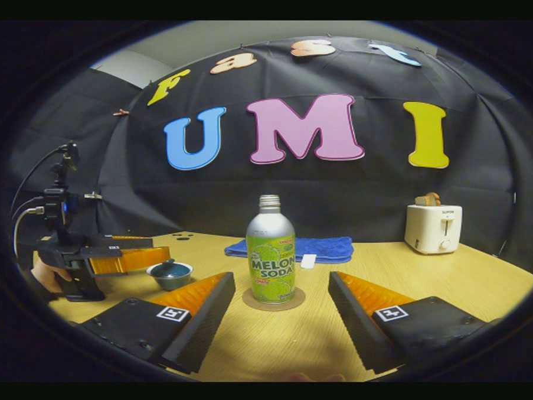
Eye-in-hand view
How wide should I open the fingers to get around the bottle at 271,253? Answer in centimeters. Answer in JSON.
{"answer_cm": 5.7}
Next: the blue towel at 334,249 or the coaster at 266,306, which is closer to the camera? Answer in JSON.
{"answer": "coaster"}
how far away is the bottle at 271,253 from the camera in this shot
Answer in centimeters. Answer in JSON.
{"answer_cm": 21.2}
